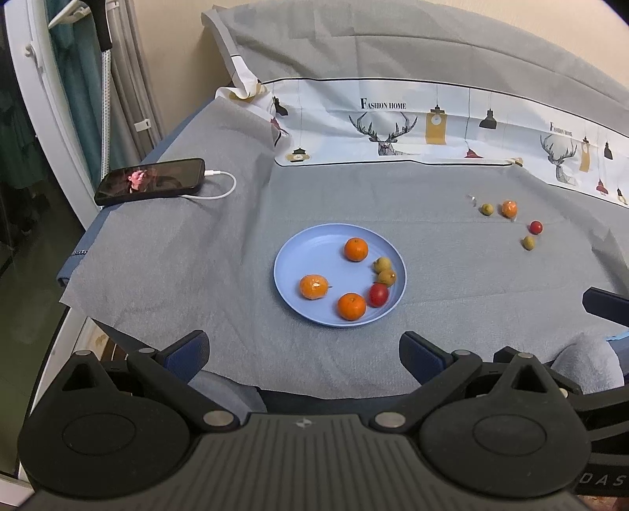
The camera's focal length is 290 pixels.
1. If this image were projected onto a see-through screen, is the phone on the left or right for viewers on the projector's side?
left
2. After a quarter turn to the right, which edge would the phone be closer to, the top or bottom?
top
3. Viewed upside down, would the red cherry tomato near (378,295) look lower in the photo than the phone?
no
